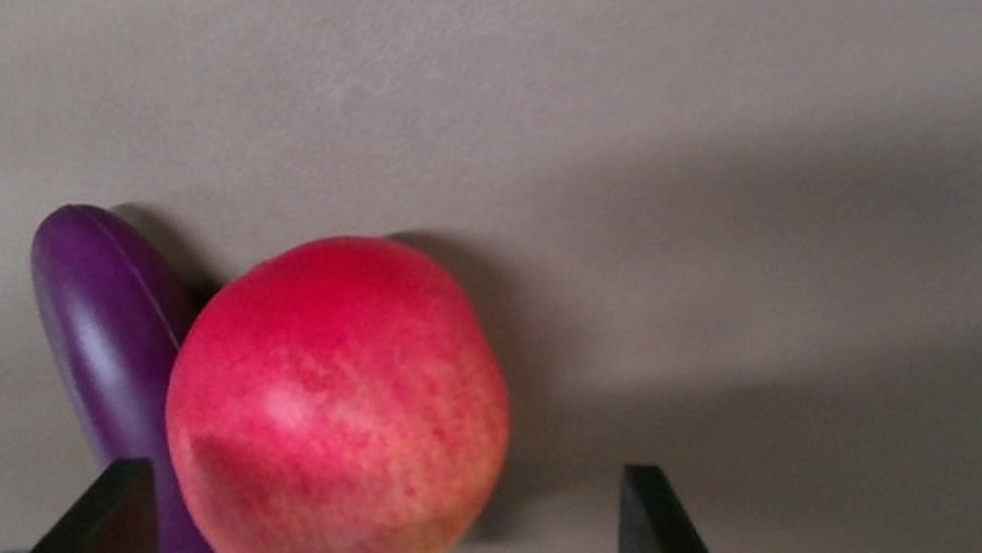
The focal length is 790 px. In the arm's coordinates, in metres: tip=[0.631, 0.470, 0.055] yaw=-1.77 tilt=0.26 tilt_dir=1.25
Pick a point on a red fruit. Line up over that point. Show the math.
Red fruit: at (335, 417)
Spot straight below the gripper: (394, 482)
Gap right in the image: about -0.007 m
Gap up in the image: about 0.019 m
Image right, in the arm's axes = (cos(yaw), sin(yaw)) = (cos(-1.77), sin(-1.77)) = (-0.198, -0.980)
Image up, in the arm's axes = (-sin(yaw), cos(yaw)) = (0.980, -0.198)
Move = gap right * image right + gap up * image up = -0.007 * (-0.198, -0.980) + 0.019 * (0.980, -0.198) = (0.020, 0.003) m
New position = tip + move = (0.631, 0.470) + (0.020, 0.003) = (0.651, 0.473) m
Distance to move = sqrt(0.020^2 + 0.003^2) = 0.02022 m
Lined up to begin with (within 0.02 m)? 0.02022 >= 0.02, so no
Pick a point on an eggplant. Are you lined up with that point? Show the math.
Eggplant: at (115, 317)
Spot straight below the gripper: (394, 482)
Gap right in the image: about -0.080 m
Gap up in the image: about 0.027 m
Image right, in the arm's axes = (cos(yaw), sin(yaw)) = (cos(-1.77), sin(-1.77)) = (-0.198, -0.980)
Image up, in the arm's axes = (-sin(yaw), cos(yaw)) = (0.980, -0.198)
Move = gap right * image right + gap up * image up = -0.080 * (-0.198, -0.980) + 0.027 * (0.980, -0.198) = (0.042, 0.073) m
New position = tip + move = (0.631, 0.470) + (0.042, 0.073) = (0.673, 0.543) m
Distance to move = sqrt(0.042^2 + 0.073^2) = 0.084 m
Lined up (within 0.02 m)? 0.084 >= 0.02, so no
